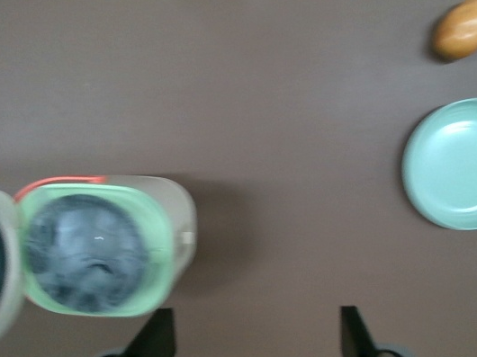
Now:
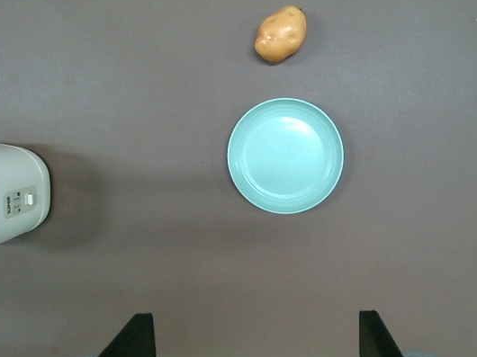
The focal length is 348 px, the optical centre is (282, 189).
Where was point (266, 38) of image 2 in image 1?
[459, 32]
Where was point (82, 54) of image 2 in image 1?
[227, 66]
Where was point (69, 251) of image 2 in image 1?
[213, 292]
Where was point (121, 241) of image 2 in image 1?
[274, 276]
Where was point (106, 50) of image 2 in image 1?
[255, 60]
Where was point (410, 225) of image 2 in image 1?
out of view
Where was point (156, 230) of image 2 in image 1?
[314, 261]
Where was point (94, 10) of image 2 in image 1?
[241, 16]
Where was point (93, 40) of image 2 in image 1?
[240, 50]
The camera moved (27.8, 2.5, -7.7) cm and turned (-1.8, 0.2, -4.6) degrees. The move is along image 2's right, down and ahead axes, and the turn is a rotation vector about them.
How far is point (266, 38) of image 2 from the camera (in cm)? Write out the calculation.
Same point in image 1: (459, 32)
Lens distortion: small
Without the rotation = (459, 32) rotated by (1.8, -0.2, 4.6) degrees = (473, 34)
Shift in x = 473 - 266 = 207 px
Pixels from centre = 473 - 282 = 191 px
Depth = (focal length * move right - pixels from centre * move ahead) / shift = (348 * 27.8 - 191 * (-7.7)) / 207 = (9674.4 - (-1470.7)) / 207 = 11145.1 / 207 = 53.8 cm
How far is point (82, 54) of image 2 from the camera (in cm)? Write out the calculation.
Same point in image 1: (227, 66)
Lens distortion: small
Without the rotation = (227, 66) rotated by (1.8, -0.2, 4.6) degrees = (236, 49)
Shift in x = 236 - 82 = 154 px
Pixels from centre = 236 - 282 = -46 px
Depth = (focal length * move right - pixels from centre * move ahead) / shift = (348 * 27.8 - (-46) * (-7.7)) / 154 = (9674.4 - 354.2) / 154 = 9320.2 / 154 = 60.5 cm
